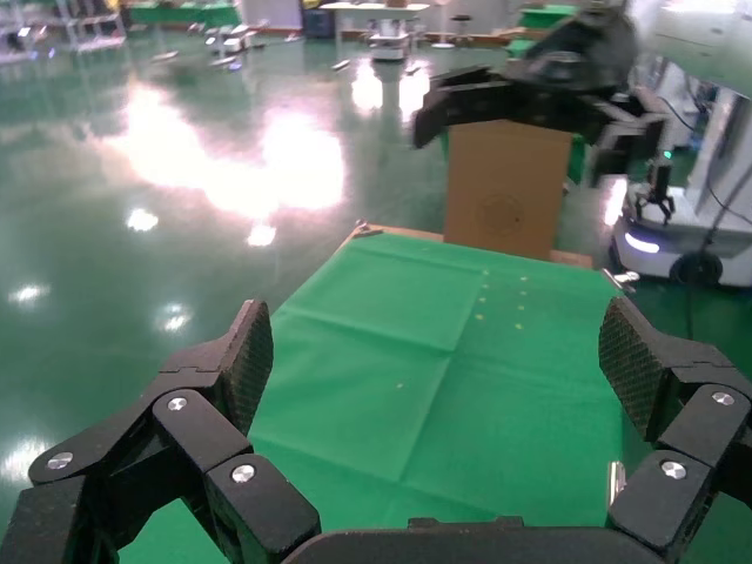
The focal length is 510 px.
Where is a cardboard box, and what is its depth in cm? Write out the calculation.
Position in the image: (505, 195)
Edges: (446, 178), (561, 195)
Size in the image = √((561 - 446)² + (195 - 178)²) = 116 px
Actual size ≈ 41.5 cm
Distance = focal length × actual size / size in the image = 510 × 41.5 / 116 = 182.5 cm
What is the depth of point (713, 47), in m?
0.519
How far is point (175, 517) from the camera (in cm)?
59.0
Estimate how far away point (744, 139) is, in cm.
201.6
